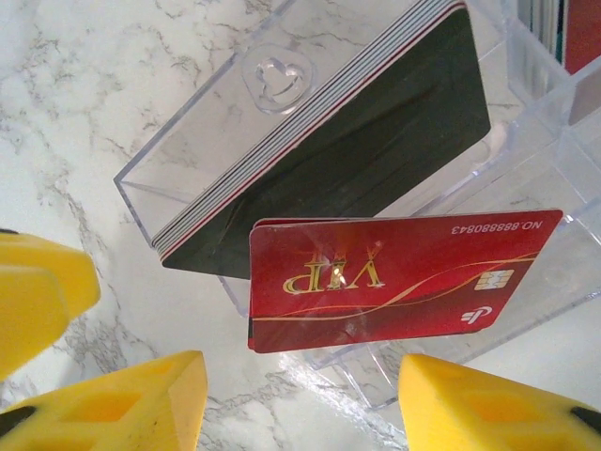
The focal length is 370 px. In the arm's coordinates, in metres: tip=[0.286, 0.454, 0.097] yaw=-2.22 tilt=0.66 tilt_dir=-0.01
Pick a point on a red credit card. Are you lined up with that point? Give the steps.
Red credit card: at (341, 282)
Going straight down, the gripper lands at: (339, 348)
Error right in the image ≈ 0.006 m
Error up in the image ≈ 0.022 m
Image right, in the arm's axes = (cos(yaw), sin(yaw)) = (cos(-2.22), sin(-2.22)) = (-0.605, -0.797)
Image up, in the arm's axes = (-sin(yaw), cos(yaw)) = (0.797, -0.605)
Move = error right × image right + error up × image up = 0.006 × (-0.605, -0.797) + 0.022 × (0.797, -0.605) = (0.014, -0.018) m
Target = tip + move = (0.286, 0.454) + (0.014, -0.018) = (0.300, 0.436) m
Length of the move = √(0.014² + (-0.018)²) = 0.023 m
Lined up (within 0.02 m)? 0.023 ≥ 0.02, so no
